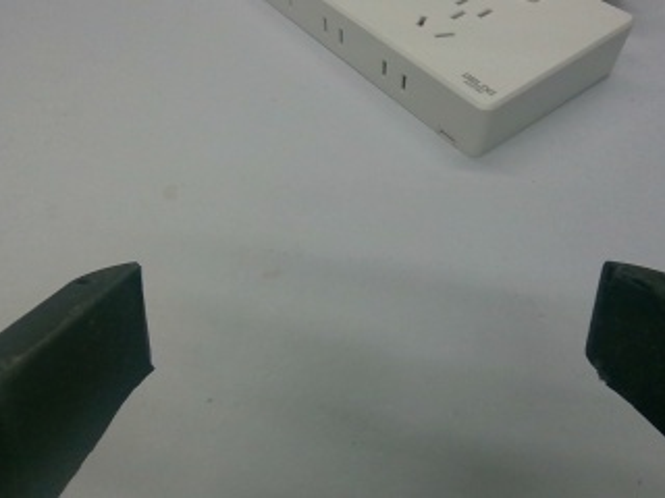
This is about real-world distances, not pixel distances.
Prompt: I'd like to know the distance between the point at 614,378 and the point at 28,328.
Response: Close to 4.0 inches.

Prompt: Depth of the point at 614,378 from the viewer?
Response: Looks like 3.4 inches.

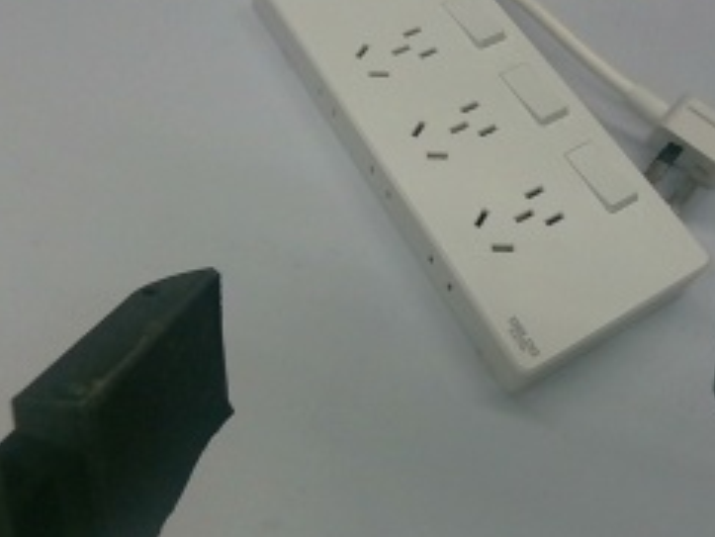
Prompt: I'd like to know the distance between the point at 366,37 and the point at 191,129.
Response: Close to 3.2 inches.

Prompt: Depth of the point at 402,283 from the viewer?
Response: Looks like 9.6 inches.

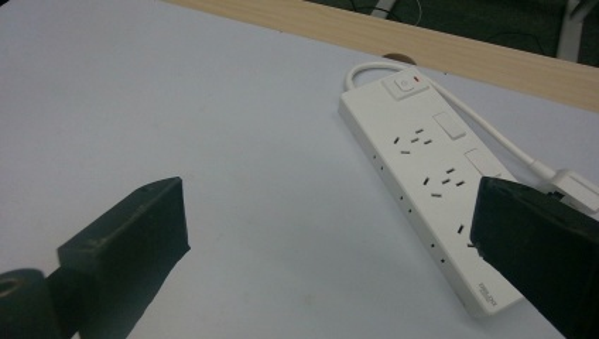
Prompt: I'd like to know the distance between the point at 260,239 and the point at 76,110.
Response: Close to 10.2 inches.

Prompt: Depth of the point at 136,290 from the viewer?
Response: Looks like 2.7 inches.

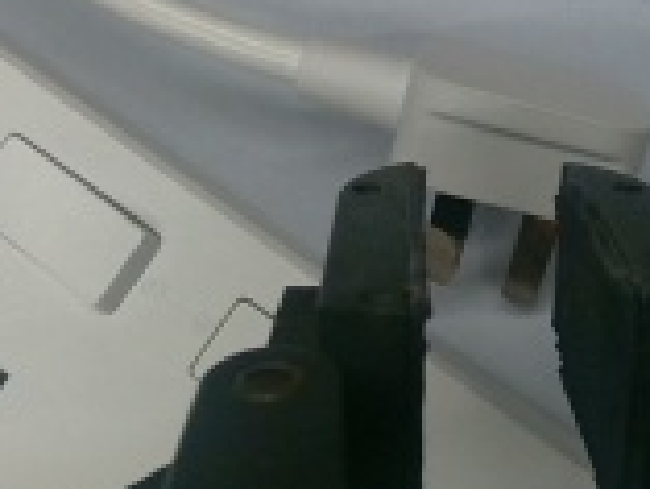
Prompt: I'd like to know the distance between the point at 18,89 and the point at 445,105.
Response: Close to 2.6 inches.

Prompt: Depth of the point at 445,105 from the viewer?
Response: Looks like 4.8 inches.

